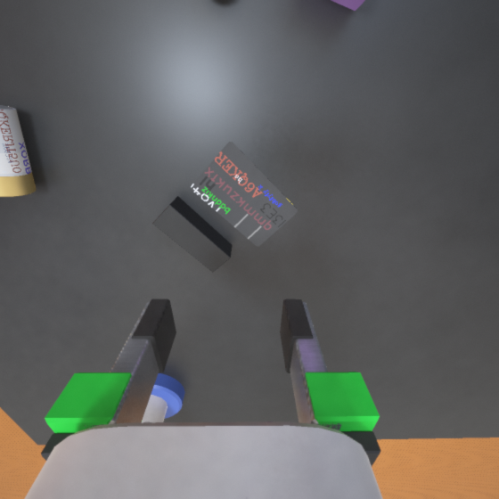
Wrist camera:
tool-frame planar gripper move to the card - Right by 8 millimetres, then up by 34 millimetres.
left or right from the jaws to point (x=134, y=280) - Left.
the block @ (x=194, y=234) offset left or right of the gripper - Left by 35 millimetres.
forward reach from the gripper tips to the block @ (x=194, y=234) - 89 millimetres.
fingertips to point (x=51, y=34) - 221 millimetres.
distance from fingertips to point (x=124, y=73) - 185 millimetres.
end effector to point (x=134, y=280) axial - 115 millimetres.
